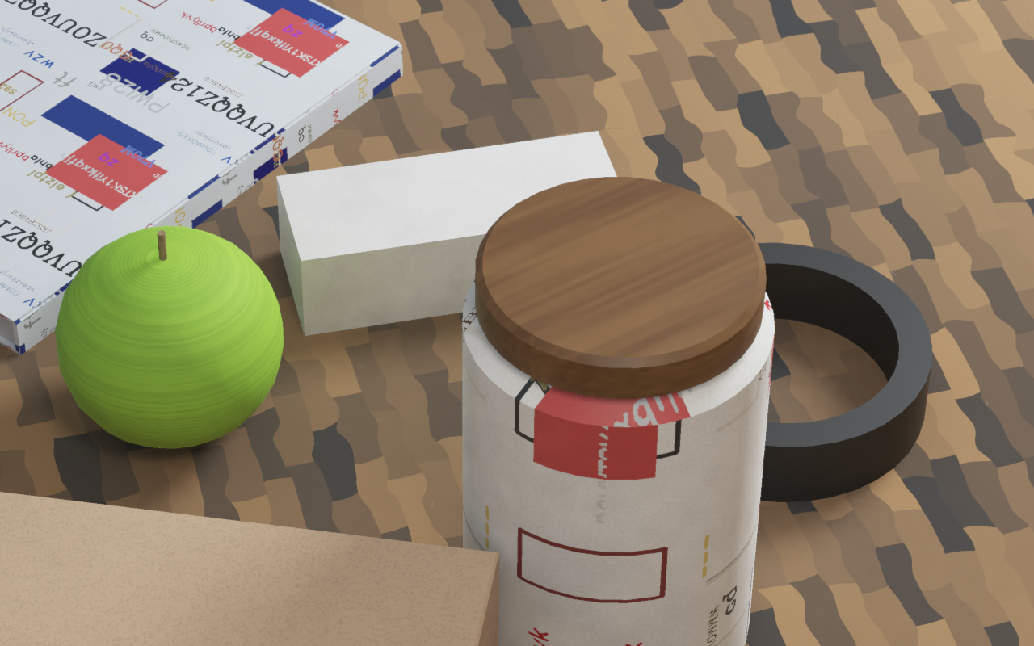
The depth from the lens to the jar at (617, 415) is 84 cm.
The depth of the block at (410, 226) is 104 cm.
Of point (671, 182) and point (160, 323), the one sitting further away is point (671, 182).
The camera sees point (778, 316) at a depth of 105 cm.
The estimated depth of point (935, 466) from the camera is 100 cm.
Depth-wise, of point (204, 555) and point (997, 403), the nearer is point (204, 555).
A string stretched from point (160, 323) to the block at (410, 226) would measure 11 cm.
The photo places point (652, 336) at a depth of 83 cm.
